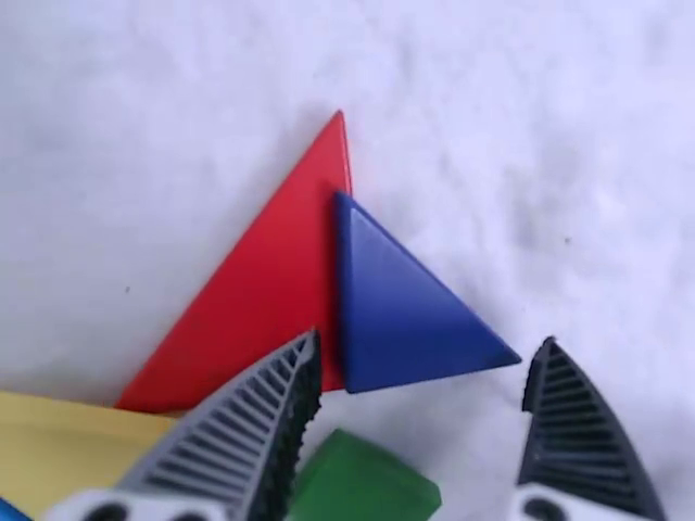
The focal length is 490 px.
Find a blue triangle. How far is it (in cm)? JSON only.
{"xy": [402, 310], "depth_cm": 11.6}
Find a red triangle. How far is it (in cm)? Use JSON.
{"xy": [260, 293], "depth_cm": 11.7}
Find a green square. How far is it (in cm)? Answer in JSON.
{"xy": [365, 488], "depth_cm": 13.2}
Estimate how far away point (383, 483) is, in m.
0.132
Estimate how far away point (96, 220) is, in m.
0.112
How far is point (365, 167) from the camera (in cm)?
11.1
